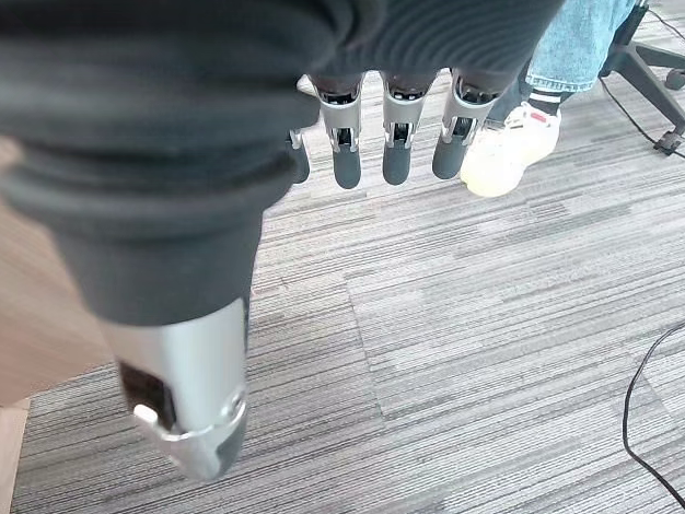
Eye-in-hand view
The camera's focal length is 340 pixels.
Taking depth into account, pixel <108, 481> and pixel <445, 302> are 597 mm apart.
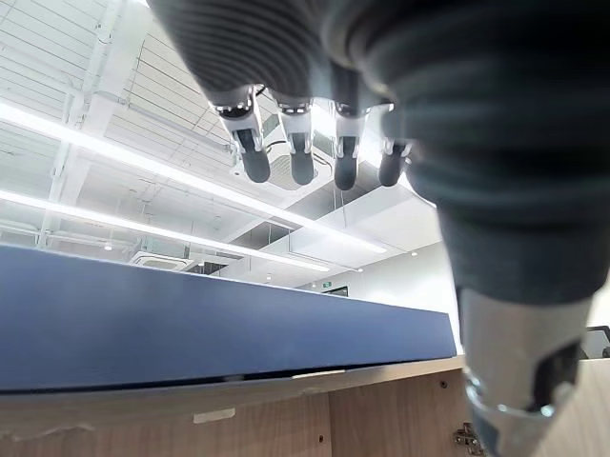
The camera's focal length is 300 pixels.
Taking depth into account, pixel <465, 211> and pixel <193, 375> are 107 mm apart.
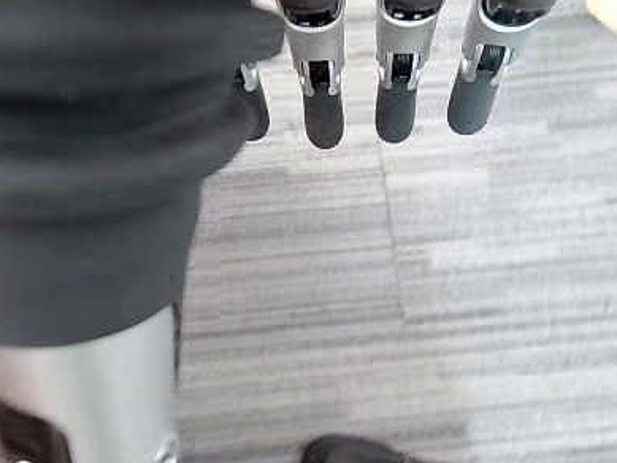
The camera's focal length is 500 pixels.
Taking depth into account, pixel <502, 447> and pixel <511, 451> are 10 mm apart.
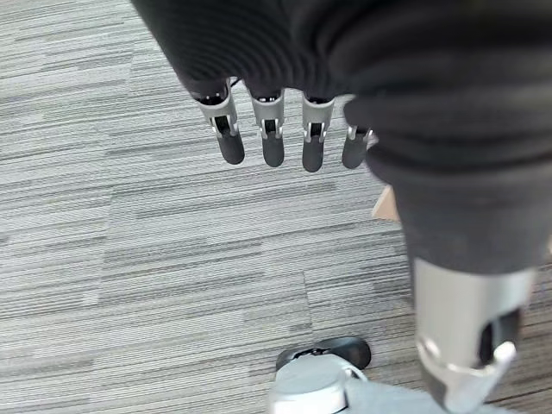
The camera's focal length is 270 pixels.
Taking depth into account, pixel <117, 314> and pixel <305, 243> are 384 mm apart.
